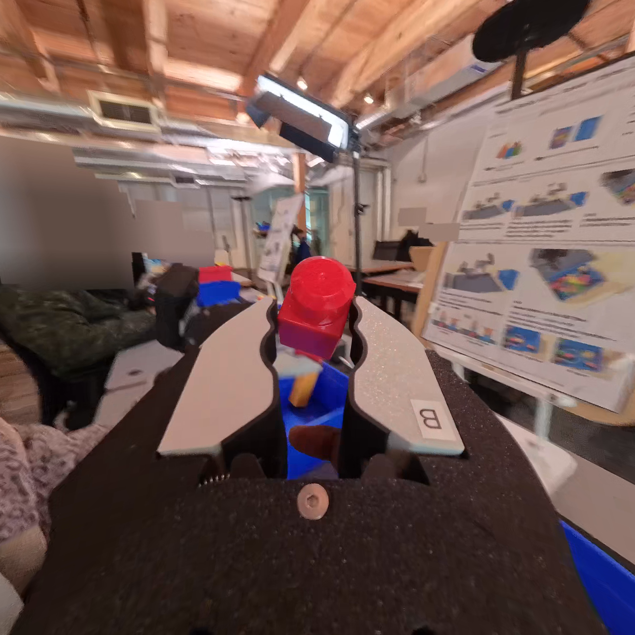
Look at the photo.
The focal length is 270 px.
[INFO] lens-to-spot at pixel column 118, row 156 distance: 5.0 meters
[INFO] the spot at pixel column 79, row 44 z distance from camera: 3.3 meters
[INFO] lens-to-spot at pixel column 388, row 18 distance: 3.0 meters
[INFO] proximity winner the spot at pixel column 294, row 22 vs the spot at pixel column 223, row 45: the spot at pixel column 294, row 22
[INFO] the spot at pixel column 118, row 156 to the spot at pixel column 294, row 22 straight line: 4.2 meters
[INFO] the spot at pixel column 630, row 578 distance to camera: 0.2 meters
